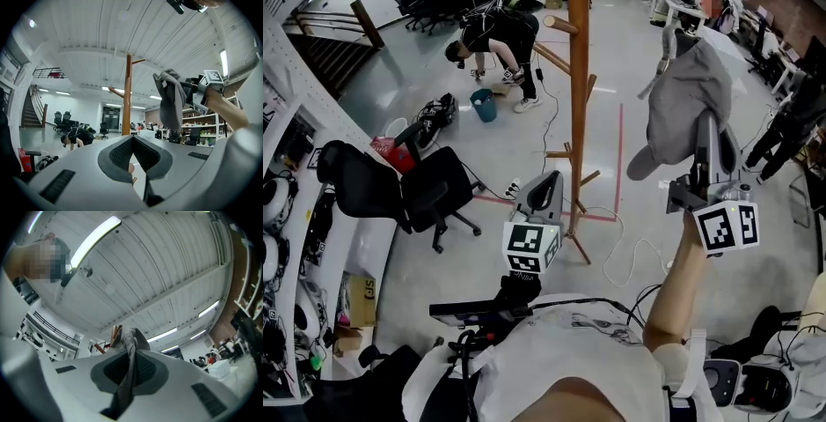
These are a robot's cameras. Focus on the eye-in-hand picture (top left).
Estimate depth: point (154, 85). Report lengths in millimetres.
2680

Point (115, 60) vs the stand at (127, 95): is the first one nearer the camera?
No.

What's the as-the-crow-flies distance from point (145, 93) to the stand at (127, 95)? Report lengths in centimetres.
338

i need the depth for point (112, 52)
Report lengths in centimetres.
117

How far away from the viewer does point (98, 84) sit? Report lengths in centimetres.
272

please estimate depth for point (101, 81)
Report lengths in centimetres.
245

